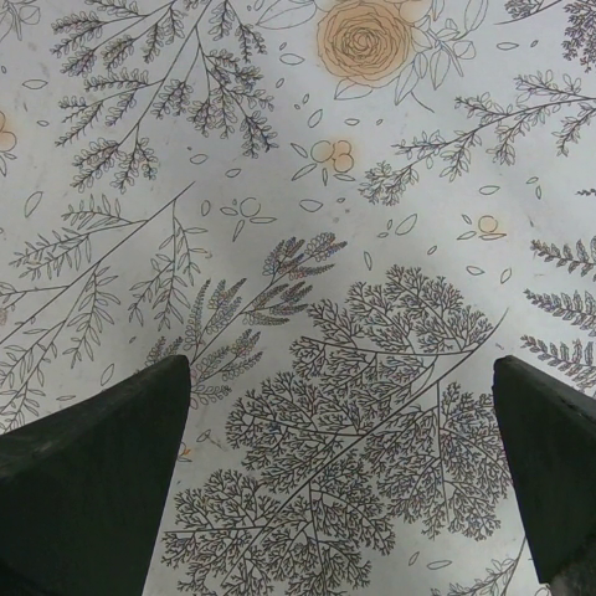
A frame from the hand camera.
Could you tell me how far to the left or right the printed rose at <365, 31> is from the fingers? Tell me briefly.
Roughly 1.0 centimetres to the right for the printed rose at <365, 31>.

